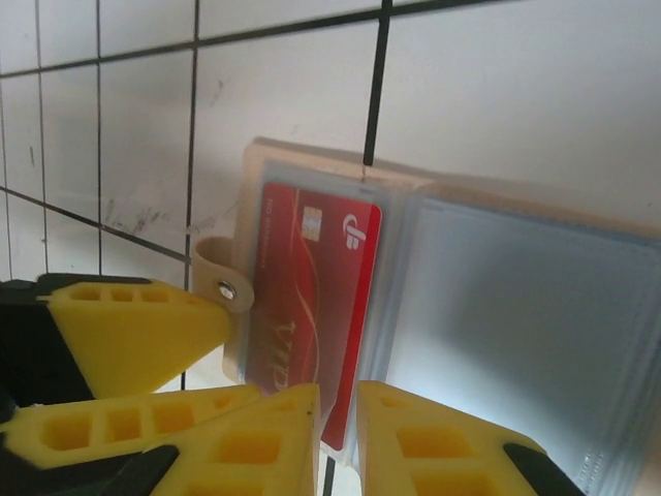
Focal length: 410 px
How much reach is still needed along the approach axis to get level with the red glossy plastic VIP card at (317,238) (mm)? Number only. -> 57
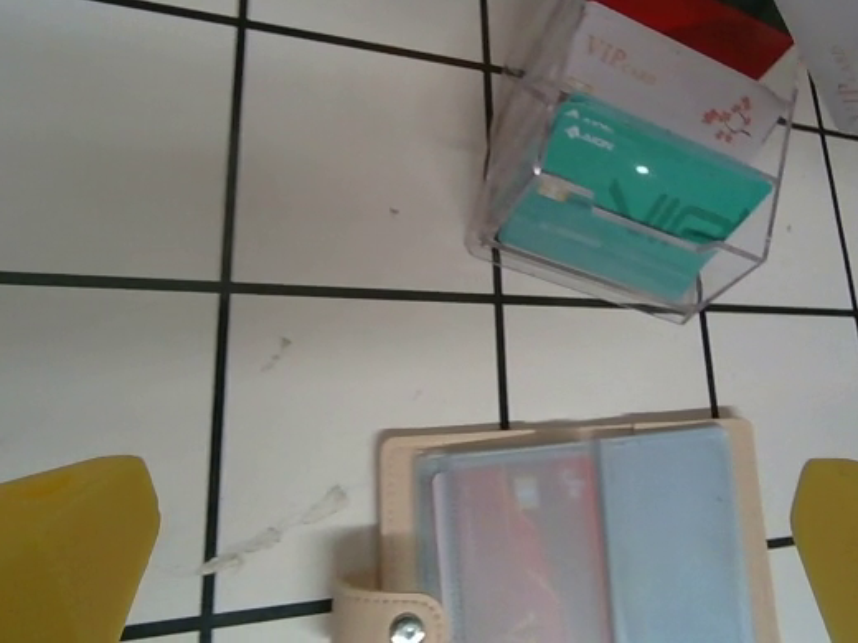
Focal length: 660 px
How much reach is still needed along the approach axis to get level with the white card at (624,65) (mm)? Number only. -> 173
